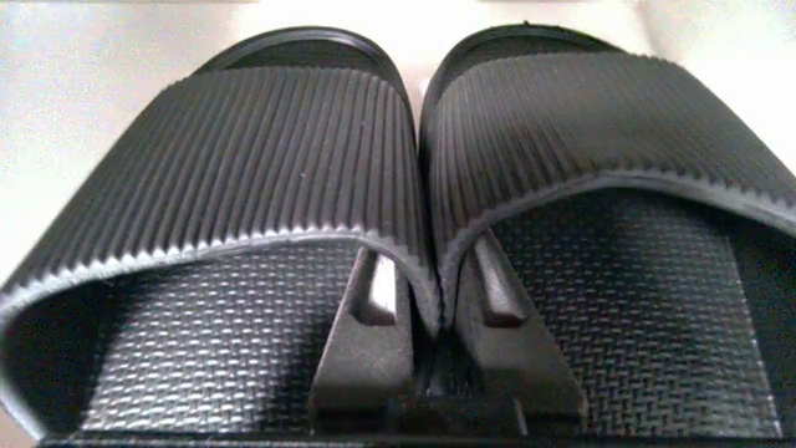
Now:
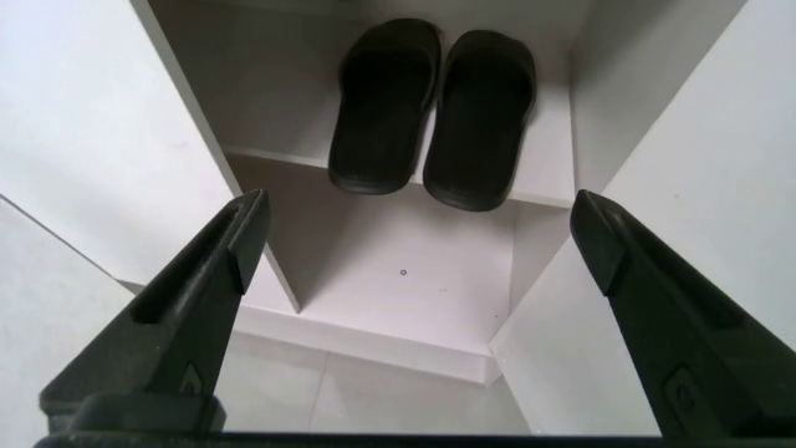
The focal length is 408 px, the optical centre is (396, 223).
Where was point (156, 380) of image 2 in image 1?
on the gripper
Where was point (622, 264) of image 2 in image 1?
on the gripper
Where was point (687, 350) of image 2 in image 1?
on the gripper
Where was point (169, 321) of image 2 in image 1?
on the gripper
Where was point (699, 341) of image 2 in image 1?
on the gripper
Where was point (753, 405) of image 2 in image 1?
on the gripper
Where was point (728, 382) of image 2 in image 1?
on the gripper
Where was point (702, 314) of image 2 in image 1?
on the gripper
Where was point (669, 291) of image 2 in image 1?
on the gripper
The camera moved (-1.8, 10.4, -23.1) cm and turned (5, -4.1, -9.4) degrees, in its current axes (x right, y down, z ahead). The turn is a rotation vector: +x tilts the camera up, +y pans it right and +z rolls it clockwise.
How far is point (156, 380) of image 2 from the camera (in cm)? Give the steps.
Same point in image 1: it moves with the camera, so can't triangulate
Depth by eye ≈ 6.5 cm
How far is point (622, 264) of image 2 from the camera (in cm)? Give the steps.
Same point in image 1: it moves with the camera, so can't triangulate
Depth by eye ≈ 9.8 cm
